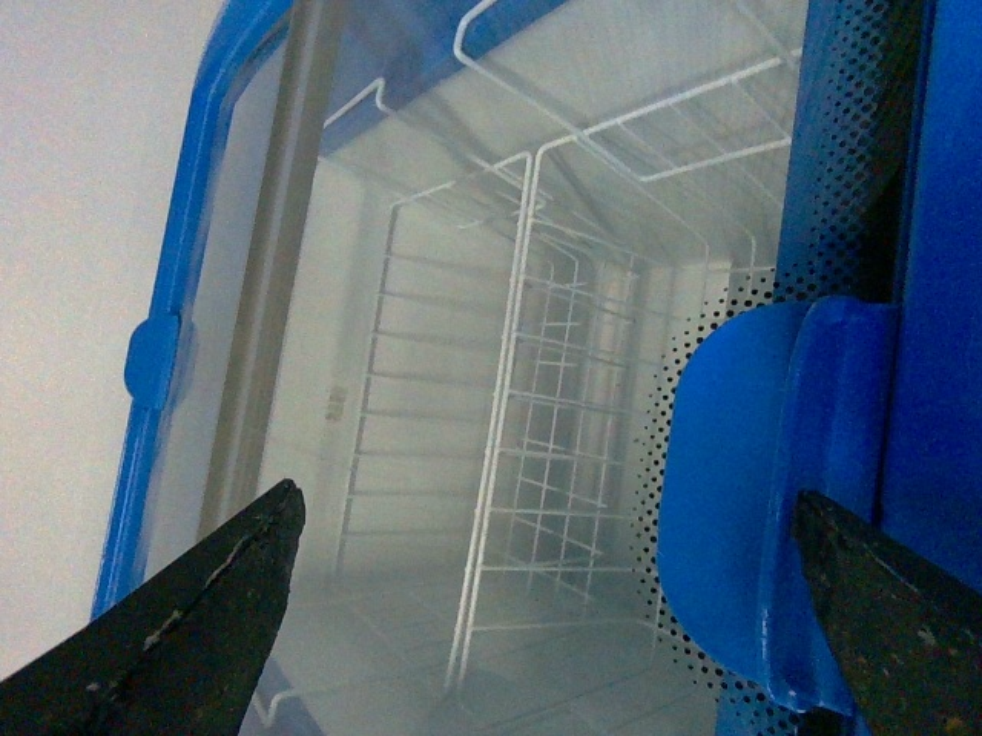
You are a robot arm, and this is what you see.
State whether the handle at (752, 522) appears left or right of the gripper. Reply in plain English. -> To grasp the handle at (752, 522), the jaws have to slide right.
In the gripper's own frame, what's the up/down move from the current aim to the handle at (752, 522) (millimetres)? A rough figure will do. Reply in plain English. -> In the tool frame, the handle at (752, 522)'s up/down displacement from the approach line is 9 mm down.
